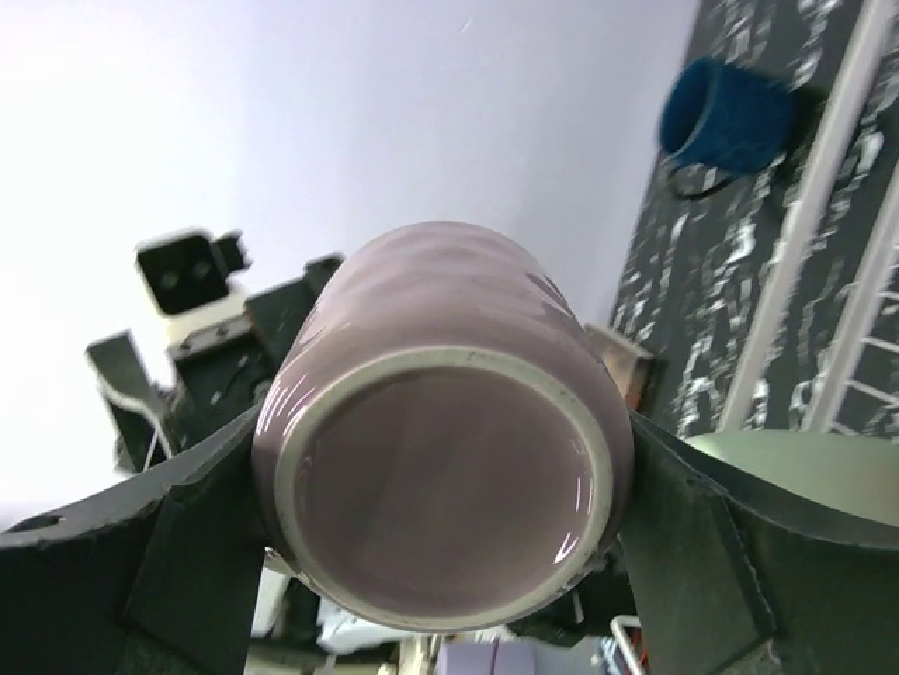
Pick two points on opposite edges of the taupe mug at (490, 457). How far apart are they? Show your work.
Physical size ~ 7.7 cm
Opposite edges: (291, 351), (617, 525)
Size in pixels = sqrt((617 - 291)**2 + (525 - 351)**2) = 370 px
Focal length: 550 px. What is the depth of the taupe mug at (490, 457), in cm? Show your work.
Depth = focal length * physical size / size in pixels = 550 * 7.7 / 370 = 11.4 cm
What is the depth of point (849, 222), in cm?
39.2
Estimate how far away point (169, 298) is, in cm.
31.1
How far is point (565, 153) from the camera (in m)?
0.730
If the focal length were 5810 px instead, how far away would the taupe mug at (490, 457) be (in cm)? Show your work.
Depth = focal length * physical size / size in pixels = 5810 * 7.7 / 370 = 120.9 cm
